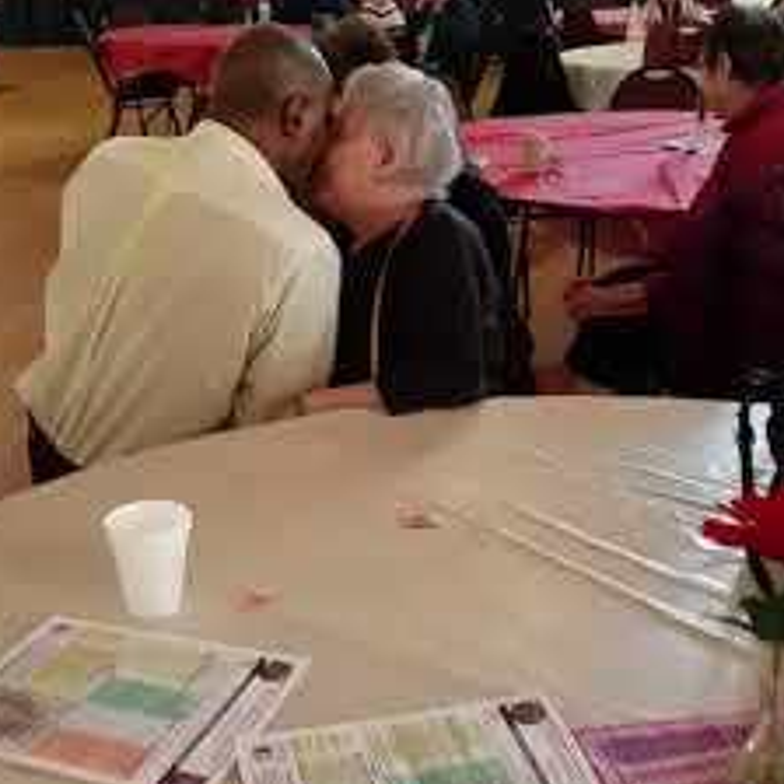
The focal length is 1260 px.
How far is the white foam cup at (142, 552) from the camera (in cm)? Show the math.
Edges: (148, 499), (148, 620)
Physical span ≈ 12.3 cm
Apparent span = 620 − 499 = 121 px
Depth = focal length × physical span / apparent span = 1260 × 12.3 / 121 = 128.1 cm
